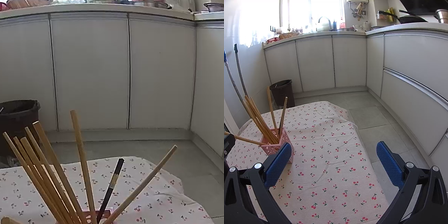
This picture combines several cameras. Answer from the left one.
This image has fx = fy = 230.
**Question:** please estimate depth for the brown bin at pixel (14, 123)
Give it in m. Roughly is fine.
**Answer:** Seen from the camera, the brown bin at pixel (14, 123) lies at a depth of 0.94m.

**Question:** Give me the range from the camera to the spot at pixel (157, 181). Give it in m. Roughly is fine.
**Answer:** The spot at pixel (157, 181) is at a depth of 0.52m.

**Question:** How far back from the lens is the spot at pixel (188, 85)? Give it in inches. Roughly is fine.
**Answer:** From the lens, the spot at pixel (188, 85) is about 52in away.

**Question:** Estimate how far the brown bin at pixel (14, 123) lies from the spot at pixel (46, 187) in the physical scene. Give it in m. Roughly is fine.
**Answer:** The brown bin at pixel (14, 123) lies at a distance from the spot at pixel (46, 187) of about 0.76m.

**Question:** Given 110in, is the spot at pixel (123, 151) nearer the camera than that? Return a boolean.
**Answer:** true

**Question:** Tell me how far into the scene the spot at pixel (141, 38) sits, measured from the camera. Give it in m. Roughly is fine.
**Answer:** In camera coordinates, the spot at pixel (141, 38) has a depth of 1.21m.

